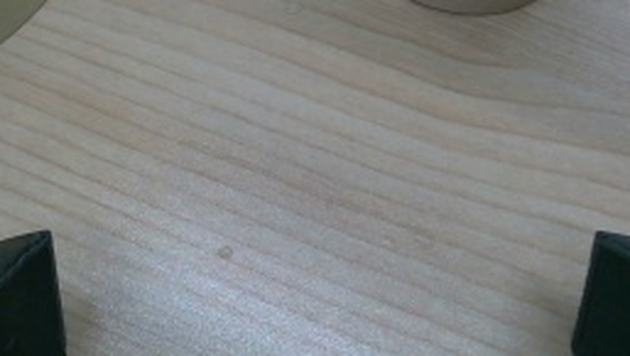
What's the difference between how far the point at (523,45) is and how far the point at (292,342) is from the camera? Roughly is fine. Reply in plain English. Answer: About 4 centimetres.
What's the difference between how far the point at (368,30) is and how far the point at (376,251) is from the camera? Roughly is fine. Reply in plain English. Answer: About 3 centimetres.
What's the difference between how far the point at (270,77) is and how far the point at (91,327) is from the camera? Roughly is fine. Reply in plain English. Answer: About 3 centimetres.
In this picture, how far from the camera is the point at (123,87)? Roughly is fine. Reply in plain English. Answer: It's about 12 centimetres away.
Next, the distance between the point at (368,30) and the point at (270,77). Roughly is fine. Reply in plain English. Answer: Estimated: 3 centimetres.
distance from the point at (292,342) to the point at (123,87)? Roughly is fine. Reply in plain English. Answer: Somewhere around 7 centimetres.
